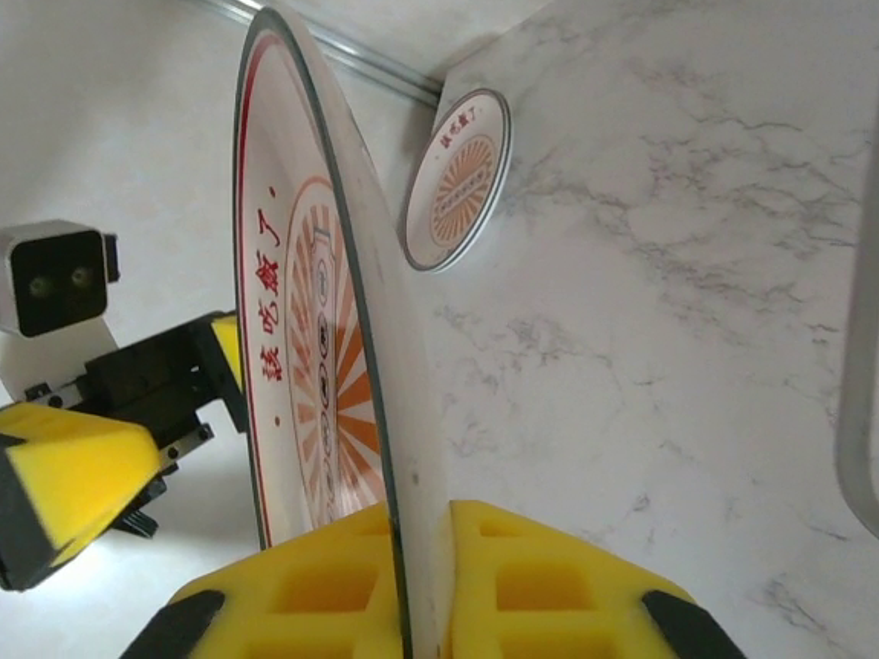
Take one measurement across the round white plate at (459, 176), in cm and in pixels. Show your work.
Actual size ≈ 19.4 cm
Opposite edges: (423, 270), (494, 92)
Apparent size = √((494 - 423)² + (270 - 92)²) = 192 px
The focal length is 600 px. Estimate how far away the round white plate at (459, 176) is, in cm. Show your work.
Depth = focal length · actual size / apparent size = 600 · 19.4 / 192 = 60.6 cm
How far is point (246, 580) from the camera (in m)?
0.07
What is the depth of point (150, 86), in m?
0.71
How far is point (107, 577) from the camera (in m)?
0.70
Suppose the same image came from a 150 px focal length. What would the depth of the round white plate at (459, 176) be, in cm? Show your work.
Depth = focal length · actual size / apparent size = 150 · 19.4 / 192 = 15.2 cm
